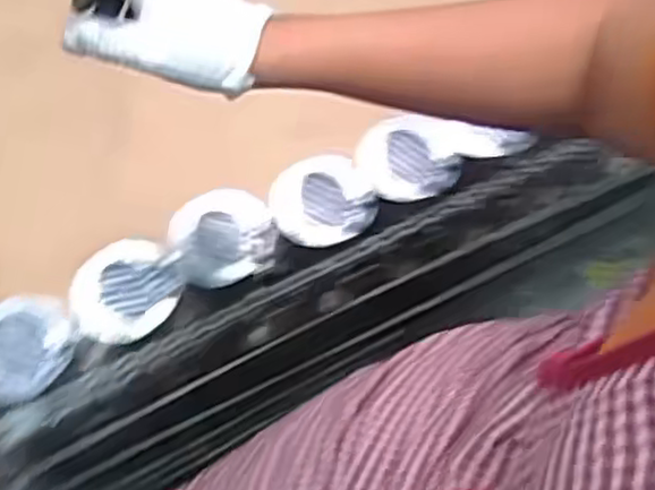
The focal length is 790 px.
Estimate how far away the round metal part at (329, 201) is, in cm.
75.4
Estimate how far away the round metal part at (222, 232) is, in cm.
73.8
